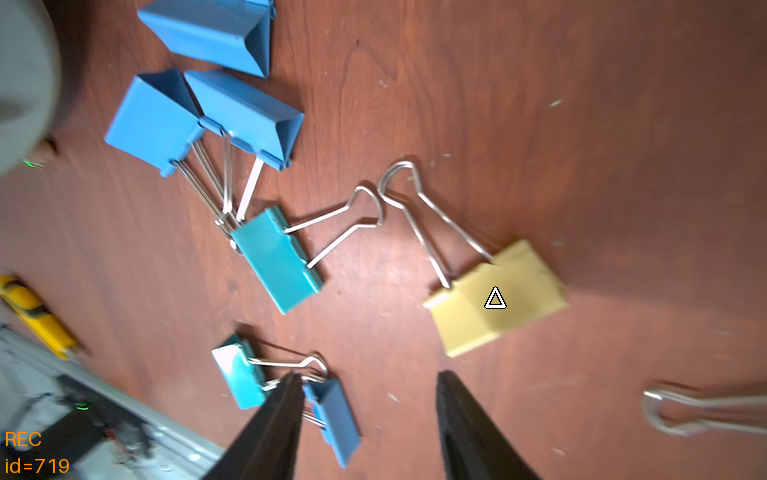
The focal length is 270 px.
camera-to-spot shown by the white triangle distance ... 11.1 centimeters.
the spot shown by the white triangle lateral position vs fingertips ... Right 5.0 centimeters.
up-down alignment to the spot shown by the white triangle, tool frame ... Up 1.7 centimeters.
